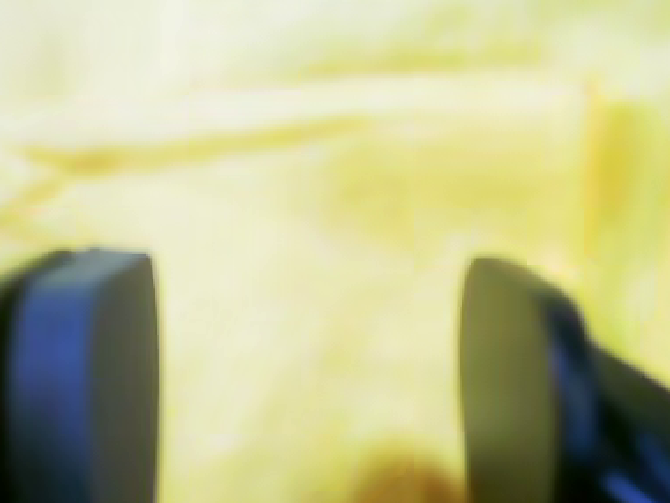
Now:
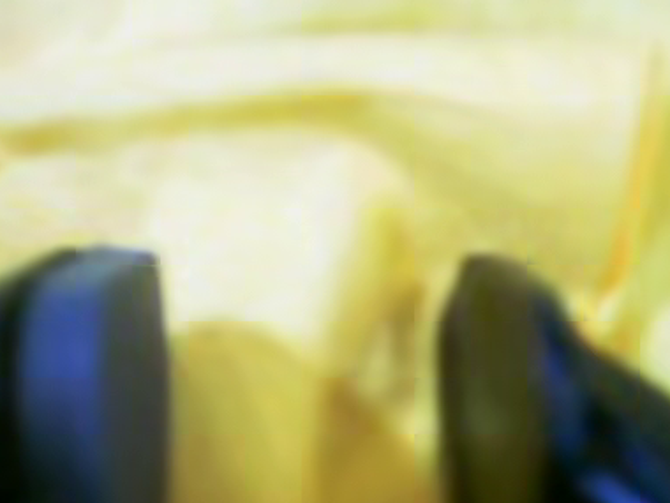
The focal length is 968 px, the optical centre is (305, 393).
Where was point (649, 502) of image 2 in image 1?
on the gripper
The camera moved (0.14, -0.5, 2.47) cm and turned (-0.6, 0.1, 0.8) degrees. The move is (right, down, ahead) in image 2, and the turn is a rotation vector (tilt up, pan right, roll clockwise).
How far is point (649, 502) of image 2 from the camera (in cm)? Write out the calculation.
Same point in image 1: it moves with the camera, so can't triangulate
Depth ≈ 7.6 cm
